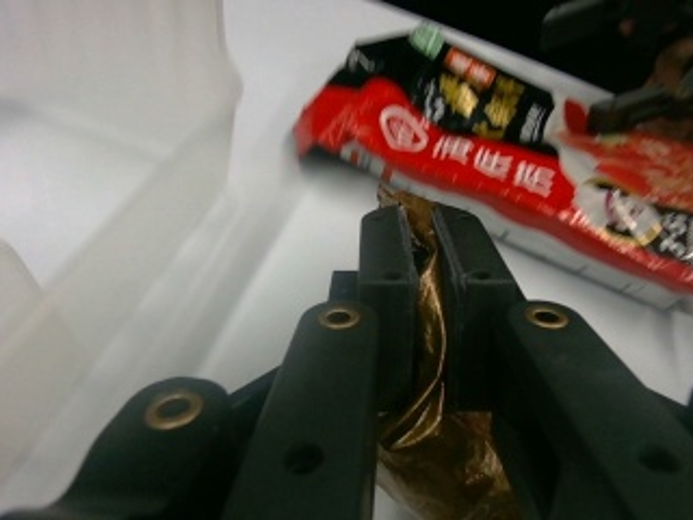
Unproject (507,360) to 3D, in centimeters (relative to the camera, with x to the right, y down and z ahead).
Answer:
(2.6, 1.6, 7.4)

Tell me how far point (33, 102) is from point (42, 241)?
0.088 meters

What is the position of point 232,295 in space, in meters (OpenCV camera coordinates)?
(-0.043, 0.014, 0.182)

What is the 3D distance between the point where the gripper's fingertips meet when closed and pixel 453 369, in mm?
30

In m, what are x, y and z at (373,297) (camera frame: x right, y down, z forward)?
(0.005, 0.007, 0.084)

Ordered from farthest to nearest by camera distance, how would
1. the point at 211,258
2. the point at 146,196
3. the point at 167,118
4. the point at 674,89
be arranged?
the point at 674,89
the point at 167,118
the point at 211,258
the point at 146,196

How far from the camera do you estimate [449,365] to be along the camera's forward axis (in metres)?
0.088

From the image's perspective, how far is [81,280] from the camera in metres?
0.125

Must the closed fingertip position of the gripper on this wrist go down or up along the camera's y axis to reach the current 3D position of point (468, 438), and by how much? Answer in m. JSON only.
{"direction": "down", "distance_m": 0.032}

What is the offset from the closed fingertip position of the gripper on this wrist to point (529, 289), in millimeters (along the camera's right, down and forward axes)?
(67, 12, 104)

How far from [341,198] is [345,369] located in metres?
0.170

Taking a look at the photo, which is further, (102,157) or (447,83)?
(447,83)

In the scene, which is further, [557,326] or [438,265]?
[438,265]

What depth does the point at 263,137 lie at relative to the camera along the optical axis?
248mm

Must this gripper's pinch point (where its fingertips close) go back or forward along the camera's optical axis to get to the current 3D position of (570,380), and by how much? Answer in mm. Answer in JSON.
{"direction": "back", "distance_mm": 50}

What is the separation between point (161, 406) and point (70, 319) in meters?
0.080

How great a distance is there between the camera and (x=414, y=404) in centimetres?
8.9

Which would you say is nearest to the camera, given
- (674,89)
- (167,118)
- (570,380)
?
(570,380)

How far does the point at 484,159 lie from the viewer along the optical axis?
22.3 centimetres

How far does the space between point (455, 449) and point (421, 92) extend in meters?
0.206

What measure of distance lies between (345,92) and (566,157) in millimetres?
117

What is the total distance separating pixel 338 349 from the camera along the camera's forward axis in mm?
70

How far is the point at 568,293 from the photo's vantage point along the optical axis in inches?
8.54

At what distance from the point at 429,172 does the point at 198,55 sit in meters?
0.106

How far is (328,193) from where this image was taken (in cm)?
23.0

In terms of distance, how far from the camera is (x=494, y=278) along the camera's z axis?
3.27 inches

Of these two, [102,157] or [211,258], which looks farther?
[102,157]
